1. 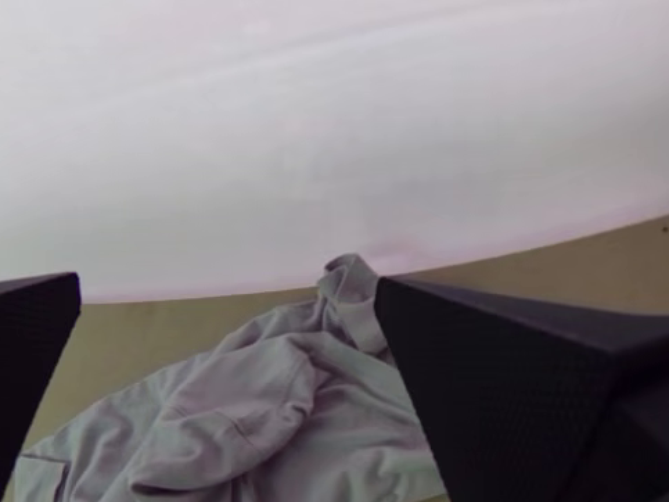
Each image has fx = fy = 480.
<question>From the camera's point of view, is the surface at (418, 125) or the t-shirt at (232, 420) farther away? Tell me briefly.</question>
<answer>The surface at (418, 125), by depth.</answer>
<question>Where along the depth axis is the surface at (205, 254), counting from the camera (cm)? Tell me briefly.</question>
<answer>Somewhere near 49.2 cm.</answer>
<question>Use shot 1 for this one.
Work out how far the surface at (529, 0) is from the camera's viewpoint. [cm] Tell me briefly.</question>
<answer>32.4 cm.</answer>
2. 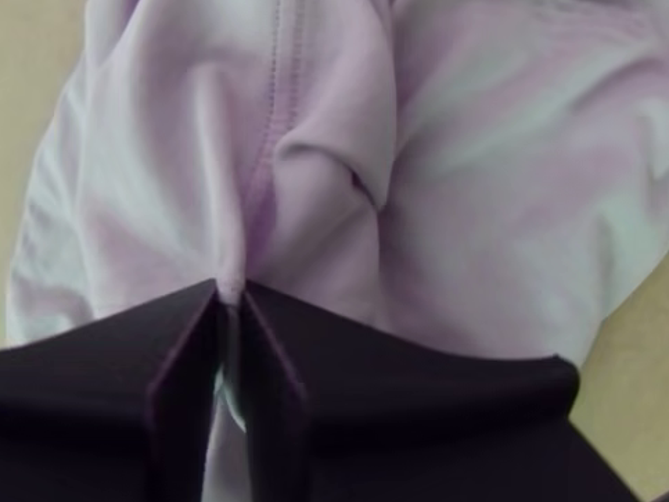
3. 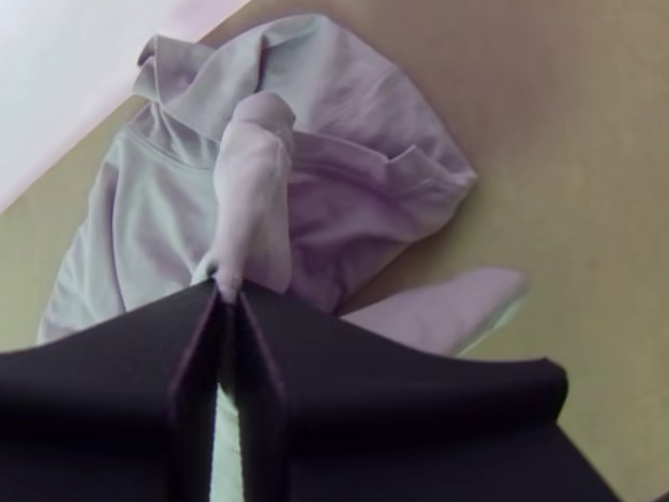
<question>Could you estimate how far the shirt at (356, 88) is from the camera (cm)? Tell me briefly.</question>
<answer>30.8 cm from the camera.</answer>
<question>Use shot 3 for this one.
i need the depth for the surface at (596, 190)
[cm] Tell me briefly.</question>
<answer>Looks like 27.5 cm.</answer>
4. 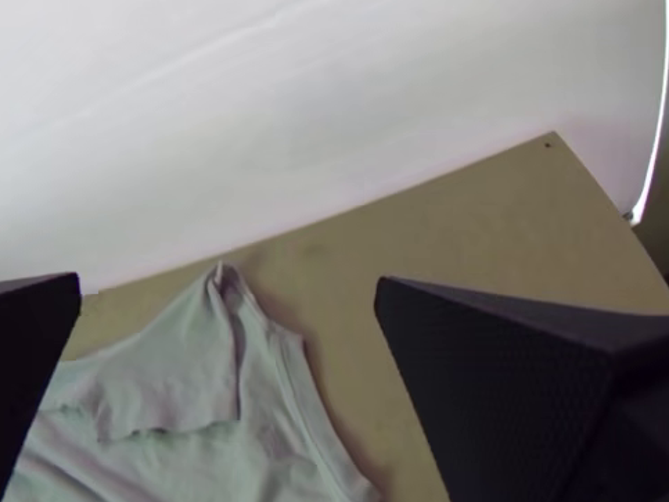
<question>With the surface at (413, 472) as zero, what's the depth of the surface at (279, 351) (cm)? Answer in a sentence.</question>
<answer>The surface at (279, 351) is 10.7 cm farther back.</answer>
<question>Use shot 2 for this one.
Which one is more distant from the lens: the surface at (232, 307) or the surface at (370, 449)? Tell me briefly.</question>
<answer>Looks like the surface at (232, 307).</answer>
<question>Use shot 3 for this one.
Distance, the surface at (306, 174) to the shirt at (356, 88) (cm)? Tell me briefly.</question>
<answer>7.0 cm</answer>
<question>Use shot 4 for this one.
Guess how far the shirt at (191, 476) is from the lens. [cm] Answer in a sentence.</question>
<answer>The depth is 39.1 cm.</answer>
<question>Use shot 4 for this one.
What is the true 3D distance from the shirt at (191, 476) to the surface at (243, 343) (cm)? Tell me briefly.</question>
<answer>About 14.7 cm, straight-line.</answer>
